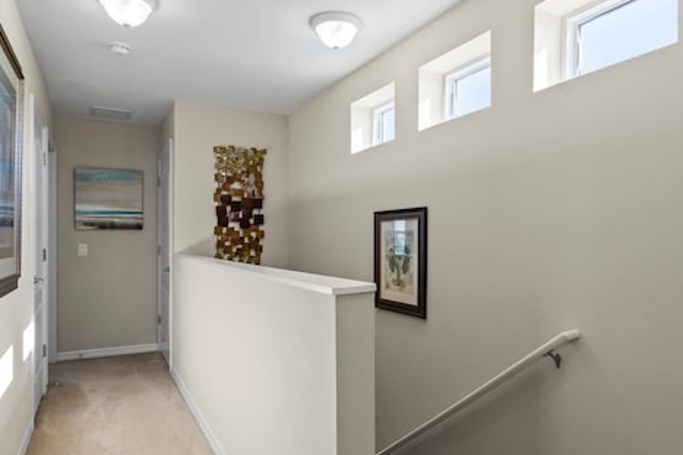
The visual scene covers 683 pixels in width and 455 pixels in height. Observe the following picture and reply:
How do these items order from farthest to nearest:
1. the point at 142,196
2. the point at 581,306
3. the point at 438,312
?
the point at 142,196
the point at 438,312
the point at 581,306

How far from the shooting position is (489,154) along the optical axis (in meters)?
2.37

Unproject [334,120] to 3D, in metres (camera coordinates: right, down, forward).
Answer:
(-0.05, -0.84, 3.96)

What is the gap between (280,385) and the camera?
6.10ft

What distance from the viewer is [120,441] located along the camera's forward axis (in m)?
3.00

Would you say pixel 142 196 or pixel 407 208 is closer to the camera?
pixel 407 208

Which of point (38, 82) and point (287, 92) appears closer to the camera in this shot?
point (38, 82)

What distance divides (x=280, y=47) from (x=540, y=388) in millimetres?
2445

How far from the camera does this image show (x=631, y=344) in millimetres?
1729

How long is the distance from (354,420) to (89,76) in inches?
132

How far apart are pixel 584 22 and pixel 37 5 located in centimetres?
265

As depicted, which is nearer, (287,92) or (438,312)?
(438,312)

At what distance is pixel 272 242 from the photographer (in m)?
4.71

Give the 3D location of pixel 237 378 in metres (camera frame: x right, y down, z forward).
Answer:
(-0.51, 0.74, 2.41)

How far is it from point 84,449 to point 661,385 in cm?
296

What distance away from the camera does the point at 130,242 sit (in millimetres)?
5181

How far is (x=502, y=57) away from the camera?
230cm

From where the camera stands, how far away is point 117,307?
201 inches

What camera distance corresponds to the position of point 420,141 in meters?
2.88

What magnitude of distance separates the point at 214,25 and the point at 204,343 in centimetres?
189

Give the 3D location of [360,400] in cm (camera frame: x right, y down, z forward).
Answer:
(6, 52, 147)

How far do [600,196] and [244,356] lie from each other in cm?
165

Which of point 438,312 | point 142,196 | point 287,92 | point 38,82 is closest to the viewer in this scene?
point 438,312
